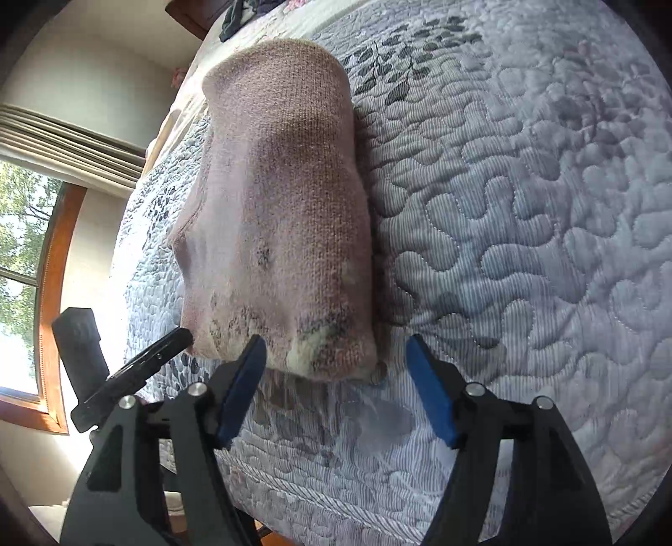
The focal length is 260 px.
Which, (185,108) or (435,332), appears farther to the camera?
(185,108)

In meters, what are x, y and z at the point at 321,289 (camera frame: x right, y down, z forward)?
(-0.007, 0.006, 0.117)

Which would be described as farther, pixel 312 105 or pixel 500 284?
pixel 312 105

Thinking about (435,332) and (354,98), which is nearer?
(435,332)

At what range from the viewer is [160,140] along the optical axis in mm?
700

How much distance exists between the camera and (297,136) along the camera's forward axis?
0.124m

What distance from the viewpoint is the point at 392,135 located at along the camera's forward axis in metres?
0.163

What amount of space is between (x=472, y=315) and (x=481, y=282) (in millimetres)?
17

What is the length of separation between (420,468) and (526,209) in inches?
6.04

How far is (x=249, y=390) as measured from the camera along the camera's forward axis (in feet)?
0.291

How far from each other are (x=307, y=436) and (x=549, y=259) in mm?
197

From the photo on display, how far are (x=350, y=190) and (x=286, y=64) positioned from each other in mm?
120

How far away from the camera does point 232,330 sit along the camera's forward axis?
172mm

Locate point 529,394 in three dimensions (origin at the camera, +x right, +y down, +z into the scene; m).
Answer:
(0.092, 0.057, 0.088)

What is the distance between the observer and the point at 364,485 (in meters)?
0.133

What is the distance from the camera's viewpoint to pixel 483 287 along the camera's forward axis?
0.372 ft

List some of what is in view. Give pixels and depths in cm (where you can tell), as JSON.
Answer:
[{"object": "window", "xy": [25, 251]}, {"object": "sweater", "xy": [276, 201], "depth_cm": 13.2}]

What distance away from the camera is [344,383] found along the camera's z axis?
158 mm
